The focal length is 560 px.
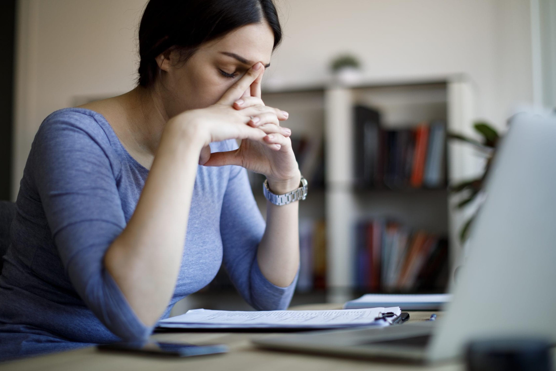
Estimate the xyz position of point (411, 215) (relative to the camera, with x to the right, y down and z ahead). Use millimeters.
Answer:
(673, 151, 2828)

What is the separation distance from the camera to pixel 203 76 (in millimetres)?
1130

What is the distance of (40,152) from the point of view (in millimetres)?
911

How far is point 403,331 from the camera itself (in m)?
0.67

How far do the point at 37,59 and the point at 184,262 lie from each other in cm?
298

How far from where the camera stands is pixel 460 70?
280 cm

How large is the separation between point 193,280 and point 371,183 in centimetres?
164

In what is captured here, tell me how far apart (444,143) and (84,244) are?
2088mm

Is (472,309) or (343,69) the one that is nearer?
(472,309)

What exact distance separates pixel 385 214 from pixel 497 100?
786 millimetres

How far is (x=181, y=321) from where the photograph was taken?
2.76 feet

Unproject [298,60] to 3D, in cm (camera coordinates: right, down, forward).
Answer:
(11, -69, 307)

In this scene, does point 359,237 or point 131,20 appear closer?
point 359,237

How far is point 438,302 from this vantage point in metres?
1.08

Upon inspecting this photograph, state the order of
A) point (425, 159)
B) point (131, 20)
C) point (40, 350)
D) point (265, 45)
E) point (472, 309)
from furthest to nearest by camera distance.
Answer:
point (131, 20) → point (425, 159) → point (265, 45) → point (40, 350) → point (472, 309)

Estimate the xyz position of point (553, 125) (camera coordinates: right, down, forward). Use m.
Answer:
(0.24, -0.05, 0.48)

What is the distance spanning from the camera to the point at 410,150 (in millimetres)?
2610

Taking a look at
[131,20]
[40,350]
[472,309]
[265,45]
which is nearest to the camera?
[472,309]

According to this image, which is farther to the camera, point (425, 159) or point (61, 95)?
point (61, 95)

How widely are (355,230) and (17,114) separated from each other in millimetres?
2277

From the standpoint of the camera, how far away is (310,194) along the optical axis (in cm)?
296

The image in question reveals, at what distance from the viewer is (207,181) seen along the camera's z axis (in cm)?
128

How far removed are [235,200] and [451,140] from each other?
1.48m
